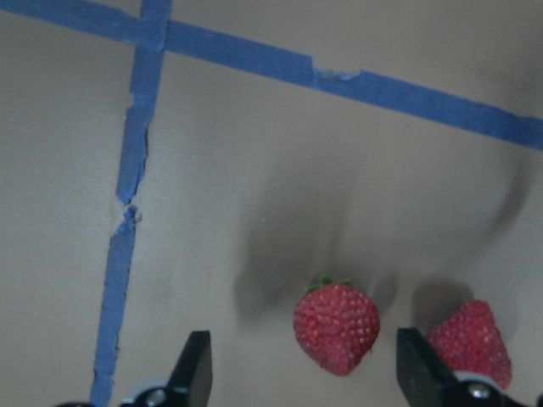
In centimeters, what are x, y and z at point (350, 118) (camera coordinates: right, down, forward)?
(2.7, -3.0, 13.6)

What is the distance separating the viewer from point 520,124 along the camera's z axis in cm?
13.3

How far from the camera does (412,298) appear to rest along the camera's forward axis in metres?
0.157

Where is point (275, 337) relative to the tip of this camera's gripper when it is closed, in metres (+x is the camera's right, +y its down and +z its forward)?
(-0.011, -0.002, 0.007)

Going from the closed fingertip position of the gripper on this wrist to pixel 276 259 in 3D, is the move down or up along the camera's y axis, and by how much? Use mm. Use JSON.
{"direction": "up", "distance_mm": 36}

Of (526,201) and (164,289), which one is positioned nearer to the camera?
(526,201)

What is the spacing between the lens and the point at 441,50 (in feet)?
0.416

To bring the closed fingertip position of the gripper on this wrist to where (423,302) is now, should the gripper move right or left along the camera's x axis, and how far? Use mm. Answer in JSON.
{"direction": "right", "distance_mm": 48}

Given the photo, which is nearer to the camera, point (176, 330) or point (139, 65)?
point (139, 65)

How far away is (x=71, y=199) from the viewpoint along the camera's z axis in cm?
15.2

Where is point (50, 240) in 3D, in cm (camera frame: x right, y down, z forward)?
(-8.9, 1.4, 15.8)

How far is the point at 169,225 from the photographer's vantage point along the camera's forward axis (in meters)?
0.153

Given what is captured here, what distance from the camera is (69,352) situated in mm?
176

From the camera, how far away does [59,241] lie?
0.158 m

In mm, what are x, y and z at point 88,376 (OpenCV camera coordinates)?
(-84, 79, 180)

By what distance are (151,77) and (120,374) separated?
0.431 feet

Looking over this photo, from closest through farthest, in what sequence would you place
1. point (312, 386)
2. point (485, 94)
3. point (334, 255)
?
point (485, 94)
point (334, 255)
point (312, 386)

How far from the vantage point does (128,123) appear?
0.461ft

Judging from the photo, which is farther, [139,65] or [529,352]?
[529,352]

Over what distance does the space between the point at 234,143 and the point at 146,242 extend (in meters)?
0.054

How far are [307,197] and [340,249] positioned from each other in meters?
0.025

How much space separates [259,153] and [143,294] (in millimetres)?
77

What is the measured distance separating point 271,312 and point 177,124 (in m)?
0.084

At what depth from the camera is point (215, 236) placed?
153 millimetres

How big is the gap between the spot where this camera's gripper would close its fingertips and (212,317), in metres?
0.039

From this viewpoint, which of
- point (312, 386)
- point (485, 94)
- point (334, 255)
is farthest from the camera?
point (312, 386)

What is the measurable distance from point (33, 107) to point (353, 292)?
0.437 ft
